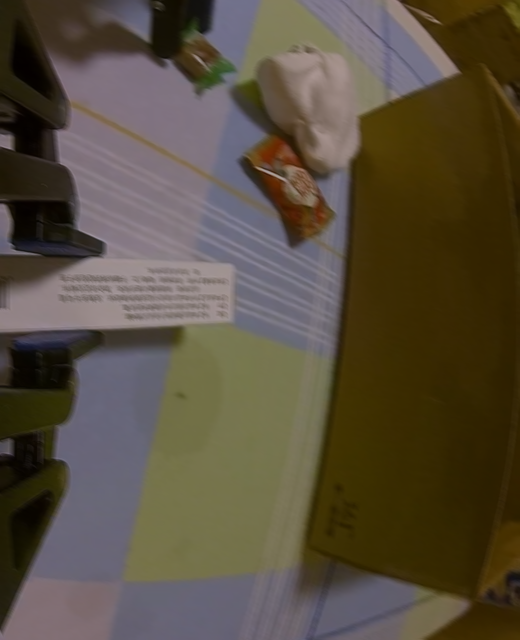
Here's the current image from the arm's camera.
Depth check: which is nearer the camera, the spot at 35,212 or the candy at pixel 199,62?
spot at 35,212

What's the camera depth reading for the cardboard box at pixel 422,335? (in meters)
0.24

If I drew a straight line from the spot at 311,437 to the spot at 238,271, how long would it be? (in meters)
0.12

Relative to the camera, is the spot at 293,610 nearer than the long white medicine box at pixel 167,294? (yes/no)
No.

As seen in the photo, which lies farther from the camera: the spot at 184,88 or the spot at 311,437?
spot at 311,437

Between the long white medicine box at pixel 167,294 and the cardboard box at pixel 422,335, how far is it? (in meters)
0.17

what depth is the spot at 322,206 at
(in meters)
0.27

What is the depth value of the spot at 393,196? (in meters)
0.28

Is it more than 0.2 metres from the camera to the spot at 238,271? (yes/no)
Yes.

